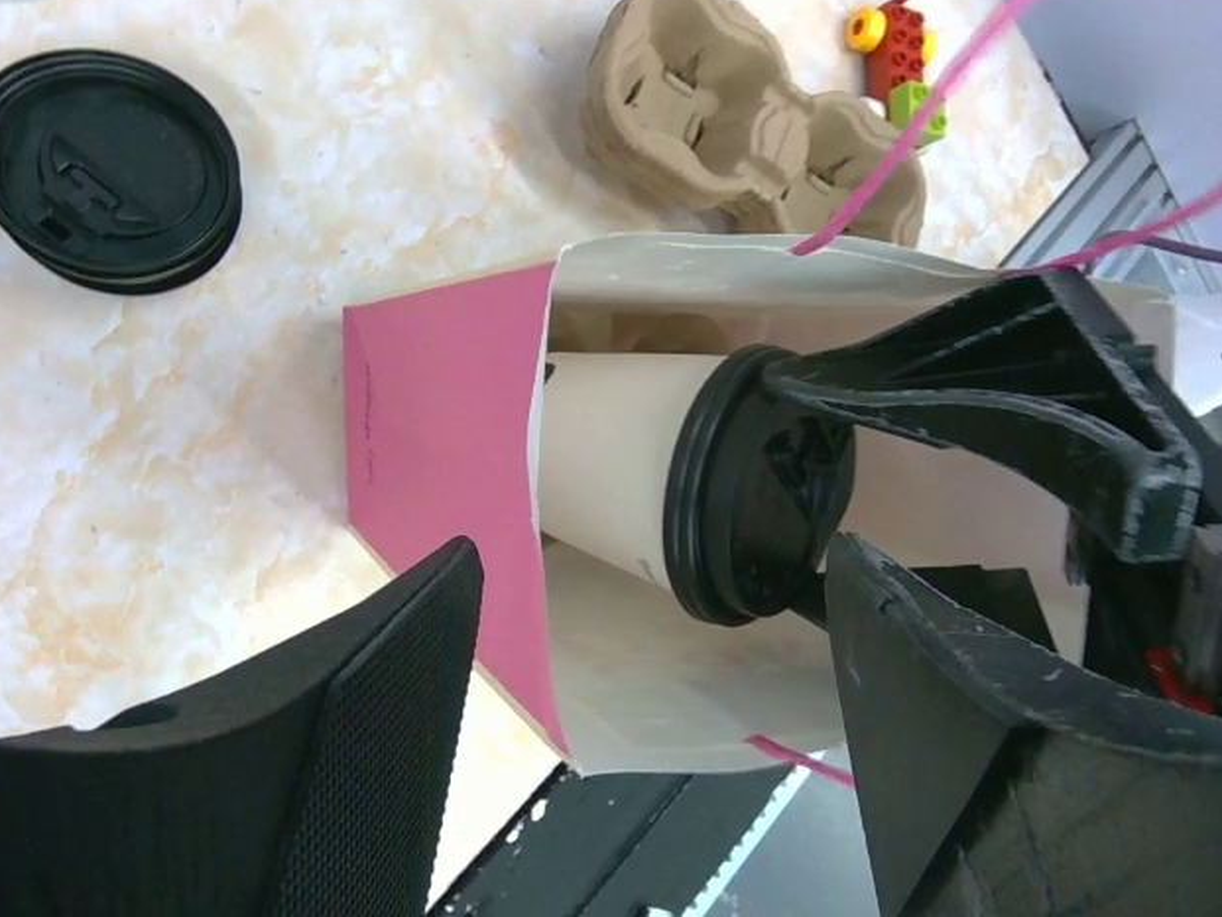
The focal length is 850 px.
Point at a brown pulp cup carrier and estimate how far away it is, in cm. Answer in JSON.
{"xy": [740, 144], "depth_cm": 45.5}
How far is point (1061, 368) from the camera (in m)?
0.200
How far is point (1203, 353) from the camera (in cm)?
45.0
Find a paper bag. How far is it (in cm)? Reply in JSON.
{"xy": [943, 504], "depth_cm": 30.7}
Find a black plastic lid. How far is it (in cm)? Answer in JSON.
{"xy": [97, 148], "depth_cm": 34.2}
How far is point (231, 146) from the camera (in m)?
0.360
